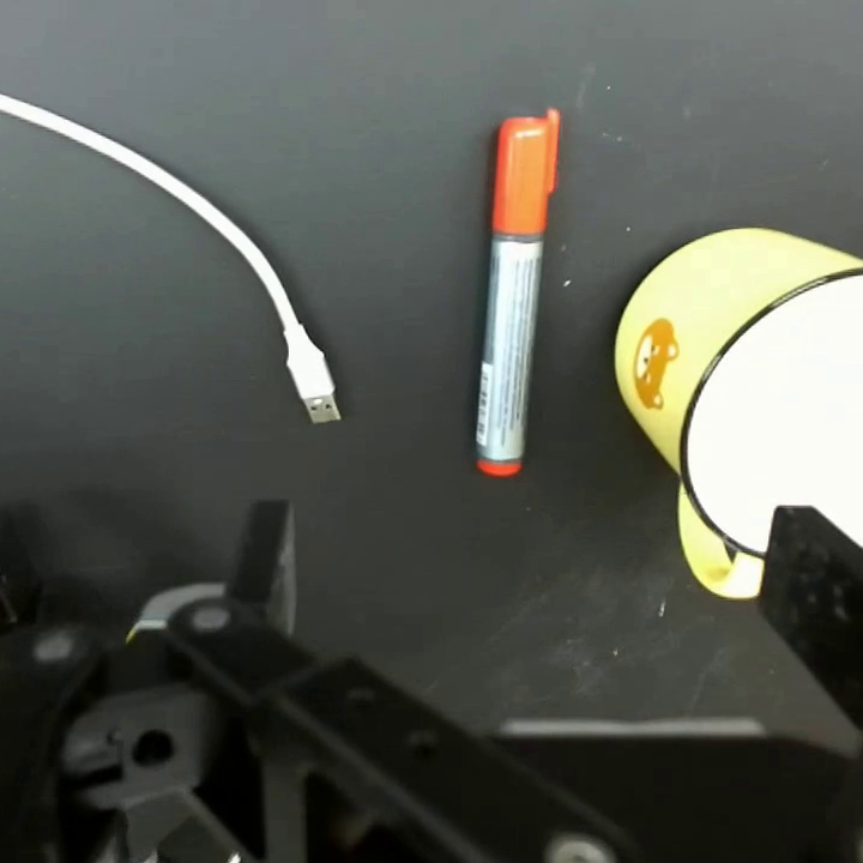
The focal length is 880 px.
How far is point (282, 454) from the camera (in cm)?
34.9
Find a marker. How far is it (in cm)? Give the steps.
Position in the image: (513, 324)
Edges: (499, 476), (529, 117)
Size in pixels = sqrt((529 - 499)**2 + (476 - 117)**2) = 360 px
Real size ~ 13.4 cm
Distance = focal length * real size / size in pixels = 880 * 13.4 / 360 = 32.8 cm
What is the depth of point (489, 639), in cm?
39.7
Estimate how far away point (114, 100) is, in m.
0.29
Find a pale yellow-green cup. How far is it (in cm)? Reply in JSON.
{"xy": [714, 324], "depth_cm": 26.3}
